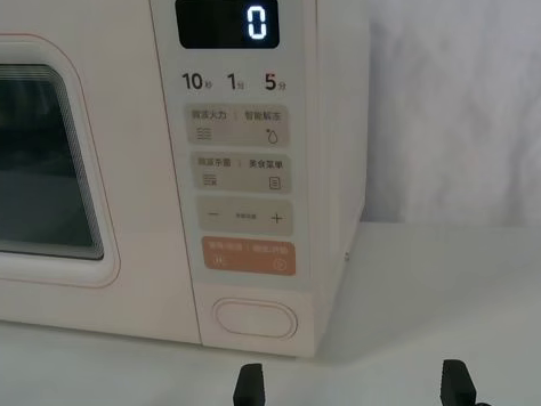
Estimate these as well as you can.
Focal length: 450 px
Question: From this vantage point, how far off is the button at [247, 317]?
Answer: Estimated at 11.6 in.

